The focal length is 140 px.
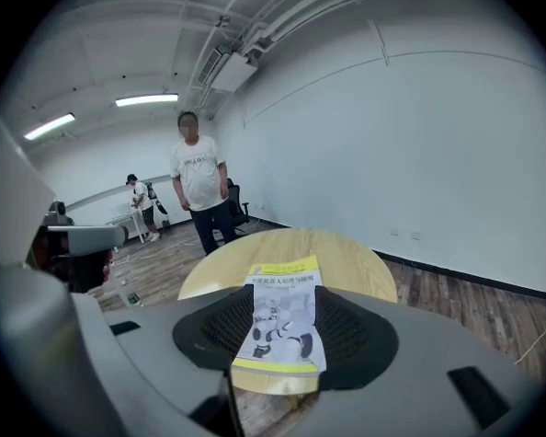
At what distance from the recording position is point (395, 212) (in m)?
1.10

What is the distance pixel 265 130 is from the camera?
2.17 metres

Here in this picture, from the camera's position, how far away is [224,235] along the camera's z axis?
1.62 metres

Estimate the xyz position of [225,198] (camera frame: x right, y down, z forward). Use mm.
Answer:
(-514, -219, 1476)

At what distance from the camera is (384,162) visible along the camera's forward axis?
3.451 feet

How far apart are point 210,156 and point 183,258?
156.7cm

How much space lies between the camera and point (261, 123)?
217.9cm

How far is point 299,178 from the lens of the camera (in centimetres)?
193.3

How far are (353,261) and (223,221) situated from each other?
1414mm

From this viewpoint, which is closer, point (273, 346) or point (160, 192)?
point (273, 346)

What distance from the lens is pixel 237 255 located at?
487 millimetres

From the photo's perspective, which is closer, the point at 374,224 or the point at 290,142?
the point at 374,224

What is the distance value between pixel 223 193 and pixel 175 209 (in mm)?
3108

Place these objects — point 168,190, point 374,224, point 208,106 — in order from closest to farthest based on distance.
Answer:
point 374,224 → point 208,106 → point 168,190

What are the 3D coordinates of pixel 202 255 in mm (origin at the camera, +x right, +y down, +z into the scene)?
(-1062, 548, 1962)

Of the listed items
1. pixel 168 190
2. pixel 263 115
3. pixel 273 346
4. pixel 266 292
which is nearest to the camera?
pixel 273 346

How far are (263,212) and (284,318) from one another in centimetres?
270.8

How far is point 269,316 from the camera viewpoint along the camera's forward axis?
228 mm

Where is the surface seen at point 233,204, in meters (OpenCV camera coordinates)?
(-0.650, -0.223, 2.228)

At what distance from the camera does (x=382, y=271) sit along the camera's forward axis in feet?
0.93

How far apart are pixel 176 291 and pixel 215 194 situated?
1.12 meters

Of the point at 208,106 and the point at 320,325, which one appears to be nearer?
the point at 320,325

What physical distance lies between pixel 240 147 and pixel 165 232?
112.82 inches
